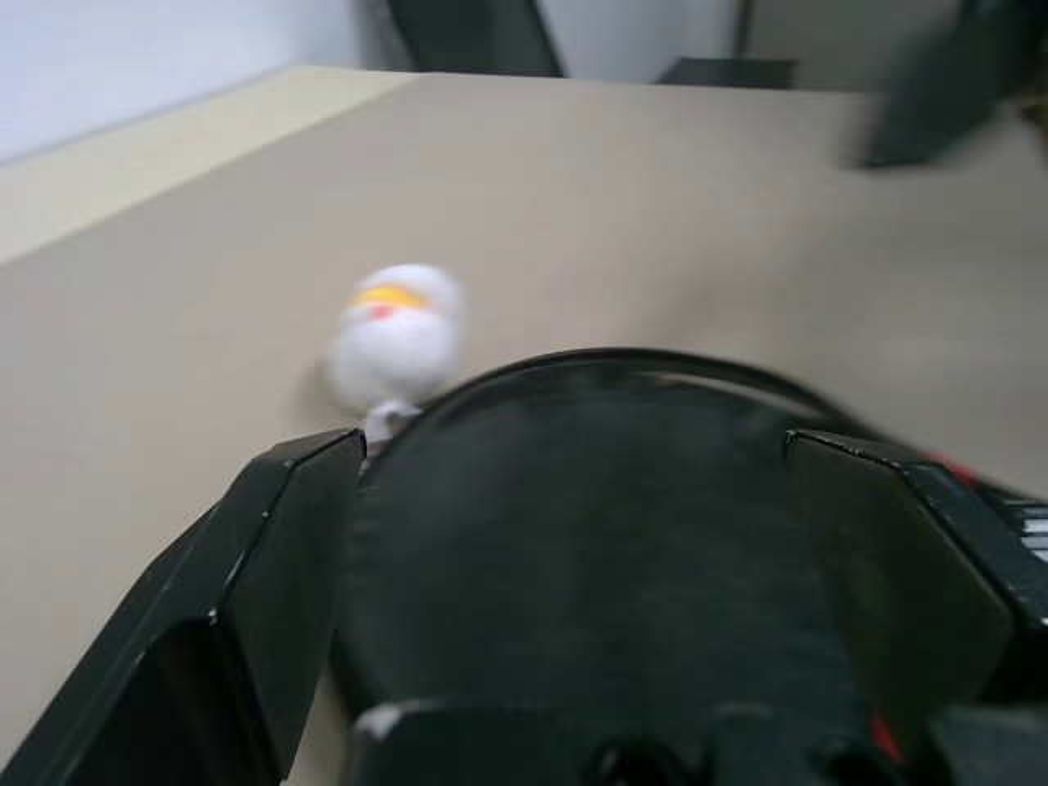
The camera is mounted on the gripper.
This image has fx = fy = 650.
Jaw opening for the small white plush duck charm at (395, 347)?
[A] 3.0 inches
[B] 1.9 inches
B

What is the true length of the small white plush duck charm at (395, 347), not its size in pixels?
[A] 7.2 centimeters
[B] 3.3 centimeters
A

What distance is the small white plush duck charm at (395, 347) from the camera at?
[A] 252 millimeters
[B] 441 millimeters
A

